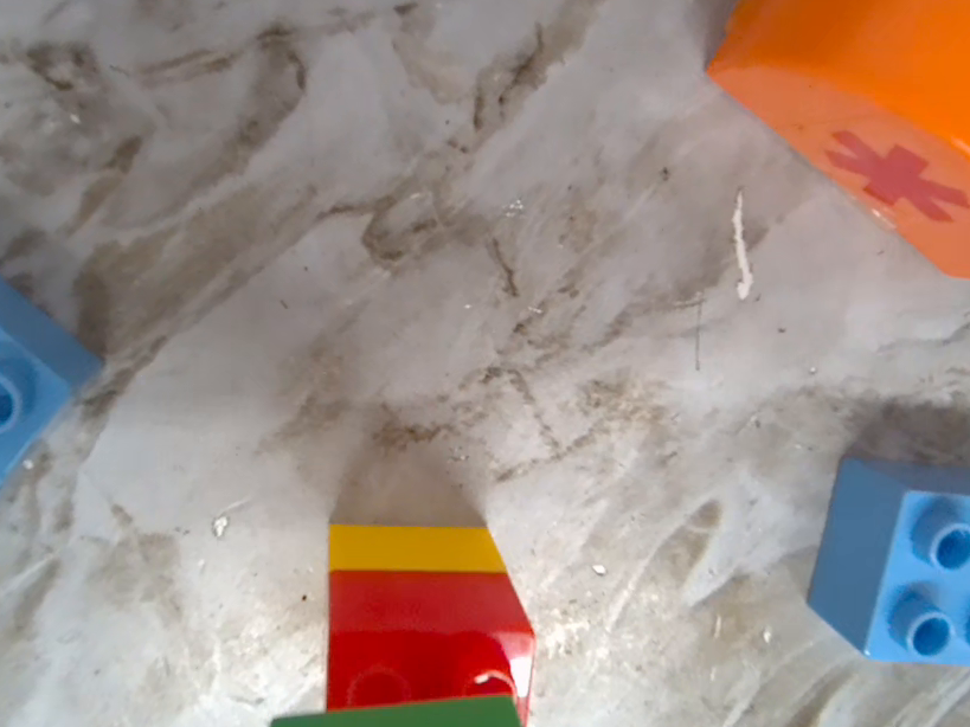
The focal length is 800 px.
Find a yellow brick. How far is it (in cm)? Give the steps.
Pixel: (361, 546)
Endpoints: (329, 548), (496, 550)
Size in pixels = √((496 - 329)² + (550 - 548)²) = 167 px
True size ≈ 3.1 cm
Depth = focal length · true size / size in pixels = 800 · 3.1 / 167 = 14.9 cm
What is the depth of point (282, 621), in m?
0.159
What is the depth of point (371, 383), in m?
0.150
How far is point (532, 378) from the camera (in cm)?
15.3
